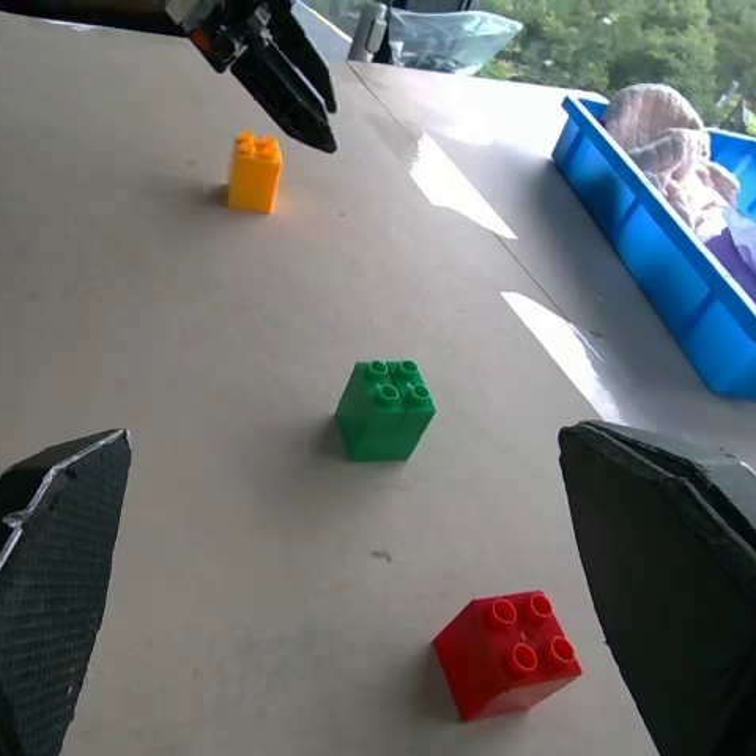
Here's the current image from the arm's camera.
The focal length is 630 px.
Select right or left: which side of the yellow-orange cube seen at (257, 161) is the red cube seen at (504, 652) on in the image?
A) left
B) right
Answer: B) right
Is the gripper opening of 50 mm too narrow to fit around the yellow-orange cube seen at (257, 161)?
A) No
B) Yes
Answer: A) No
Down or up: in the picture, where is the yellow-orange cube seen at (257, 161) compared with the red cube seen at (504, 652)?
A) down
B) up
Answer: B) up
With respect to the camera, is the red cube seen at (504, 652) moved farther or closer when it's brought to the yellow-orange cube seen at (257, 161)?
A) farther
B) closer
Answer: A) farther
